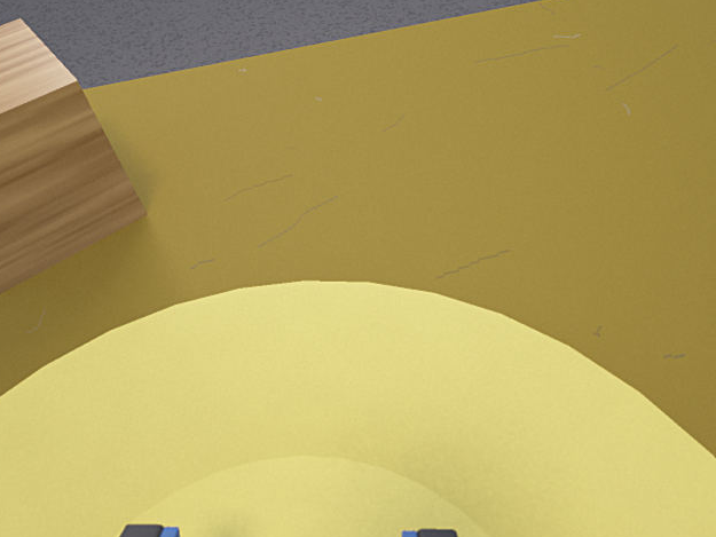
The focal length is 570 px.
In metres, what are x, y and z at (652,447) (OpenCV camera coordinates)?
(0.059, 0.036, 0.114)

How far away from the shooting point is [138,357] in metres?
0.139

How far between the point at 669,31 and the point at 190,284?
0.721 ft

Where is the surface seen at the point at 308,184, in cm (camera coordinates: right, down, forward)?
(-1.7, -2.9, 19.6)

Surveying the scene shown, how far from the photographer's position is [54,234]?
0.175 m

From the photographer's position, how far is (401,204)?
0.186 metres

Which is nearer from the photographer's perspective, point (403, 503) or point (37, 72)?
point (403, 503)

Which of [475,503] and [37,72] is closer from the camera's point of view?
[475,503]

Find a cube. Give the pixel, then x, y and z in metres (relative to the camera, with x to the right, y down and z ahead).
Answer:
(47,163), at (-0.088, -0.030, 0.161)

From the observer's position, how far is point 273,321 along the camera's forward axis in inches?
5.62

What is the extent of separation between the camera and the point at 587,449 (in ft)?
0.384

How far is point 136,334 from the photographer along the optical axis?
142 mm

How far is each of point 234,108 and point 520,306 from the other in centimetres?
14.1

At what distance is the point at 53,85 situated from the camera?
0.153 m

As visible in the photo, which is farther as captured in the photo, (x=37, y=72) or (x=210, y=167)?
(x=210, y=167)

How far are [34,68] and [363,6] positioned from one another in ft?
5.289

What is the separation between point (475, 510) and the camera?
0.119m

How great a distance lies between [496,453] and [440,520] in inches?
0.72
